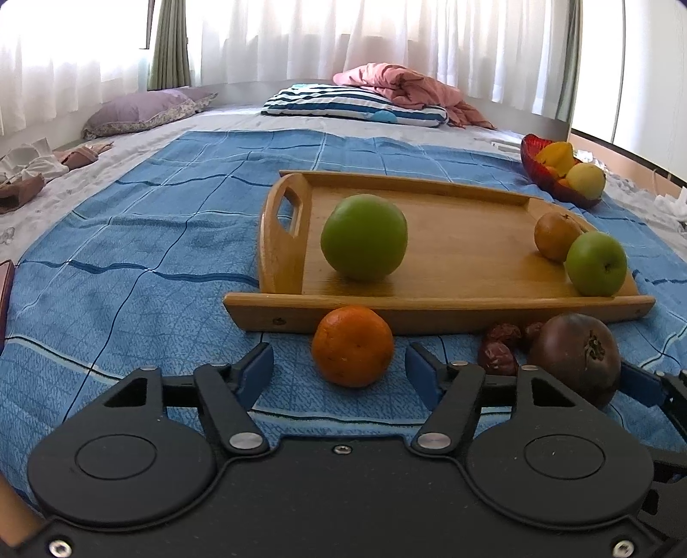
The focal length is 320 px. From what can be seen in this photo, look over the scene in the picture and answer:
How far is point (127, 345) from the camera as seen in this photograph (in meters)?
0.164

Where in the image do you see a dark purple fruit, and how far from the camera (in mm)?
(575, 356), 131 mm

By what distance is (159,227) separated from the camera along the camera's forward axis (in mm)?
293

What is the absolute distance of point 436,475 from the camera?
0.162 feet

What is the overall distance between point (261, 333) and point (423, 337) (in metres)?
0.099

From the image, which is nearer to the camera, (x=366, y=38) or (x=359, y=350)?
(x=359, y=350)

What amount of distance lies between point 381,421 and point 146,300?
173 mm

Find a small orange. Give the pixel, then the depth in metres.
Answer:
(352, 352), 0.148 metres

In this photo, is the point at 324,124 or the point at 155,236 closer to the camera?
the point at 155,236

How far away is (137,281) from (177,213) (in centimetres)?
13.1

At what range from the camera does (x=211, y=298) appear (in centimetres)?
21.0

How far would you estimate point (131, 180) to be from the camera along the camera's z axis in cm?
40.7

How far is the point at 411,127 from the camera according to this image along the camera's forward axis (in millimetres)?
1029

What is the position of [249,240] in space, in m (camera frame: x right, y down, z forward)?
(-0.080, -0.026, 0.271)

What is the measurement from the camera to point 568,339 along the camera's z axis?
0.138 meters

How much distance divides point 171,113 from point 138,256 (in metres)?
1.212

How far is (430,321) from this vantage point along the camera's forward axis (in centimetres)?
18.7

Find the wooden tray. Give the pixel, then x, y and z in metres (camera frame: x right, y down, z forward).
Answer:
(451, 258), at (0.096, -0.011, 0.269)

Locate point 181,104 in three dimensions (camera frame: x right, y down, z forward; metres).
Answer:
(-0.729, -0.760, 1.189)

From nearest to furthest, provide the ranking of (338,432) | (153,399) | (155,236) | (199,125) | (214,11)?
(153,399), (338,432), (155,236), (199,125), (214,11)
